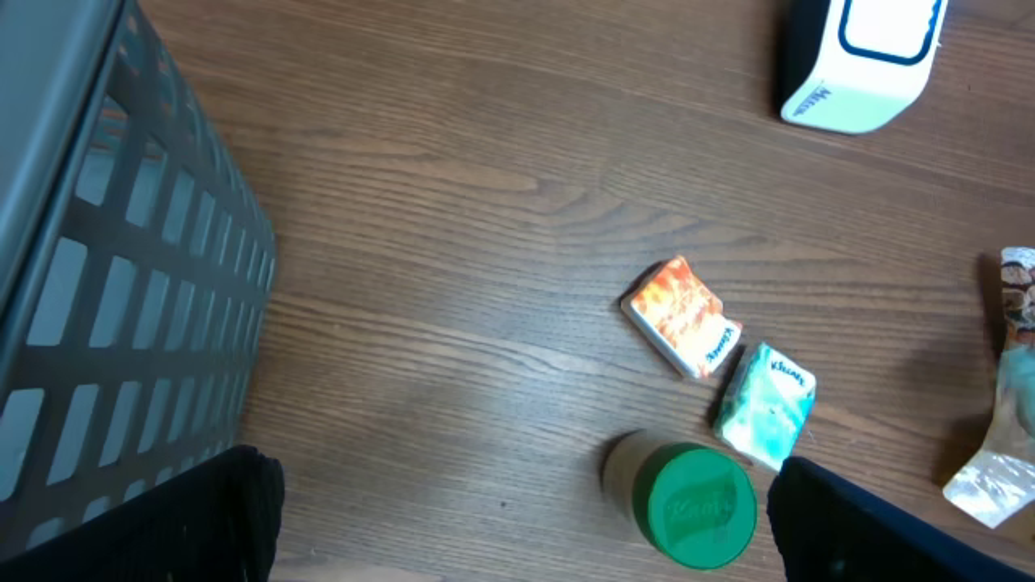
Considering only the image's vertical axis, to reach the teal packet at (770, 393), which way does the grey basket at (138, 261) need to move?
(A) up
(B) down
Answer: (B) down
Which way along the image's horizontal axis does the teal packet need to go to meet the grey basket at (138, 261)? Pick left or right.
(A) left
(B) right
Answer: (A) left
Is the teal packet less broad than 3.6 inches?
(A) No
(B) Yes
Answer: (B) Yes
in terms of distance from the camera, is the grey basket at (138, 261) farther or closer than the teal packet?
(A) closer
(B) farther
Answer: (A) closer
